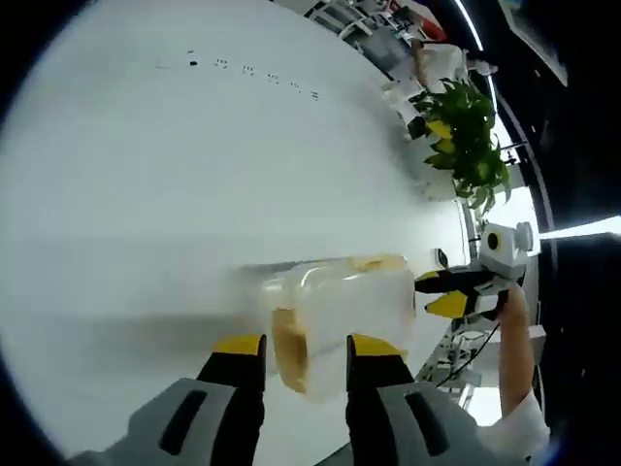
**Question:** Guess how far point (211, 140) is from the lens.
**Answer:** About 6.8 inches.

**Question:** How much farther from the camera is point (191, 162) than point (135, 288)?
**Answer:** About 1.8 inches.

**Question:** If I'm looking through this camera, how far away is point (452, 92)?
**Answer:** About 12.2 inches.

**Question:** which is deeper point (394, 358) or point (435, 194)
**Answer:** Point (435, 194).

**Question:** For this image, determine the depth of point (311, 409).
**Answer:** About 7.5 inches.

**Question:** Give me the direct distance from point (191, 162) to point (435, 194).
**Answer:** About 22.3 inches.

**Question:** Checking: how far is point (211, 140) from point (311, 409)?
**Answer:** About 12.8 inches.

